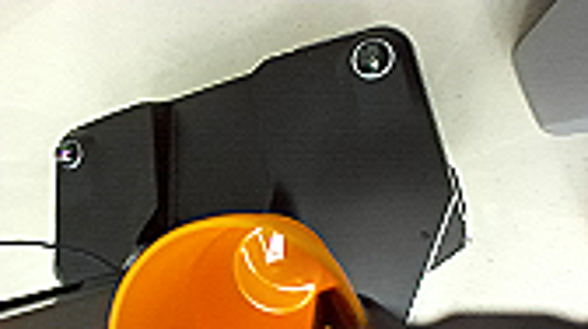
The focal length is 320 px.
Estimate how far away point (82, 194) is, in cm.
55.3
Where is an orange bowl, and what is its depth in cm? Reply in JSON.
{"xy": [232, 285], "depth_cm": 16.5}
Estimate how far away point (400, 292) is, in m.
0.37
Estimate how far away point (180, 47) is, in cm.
85.7
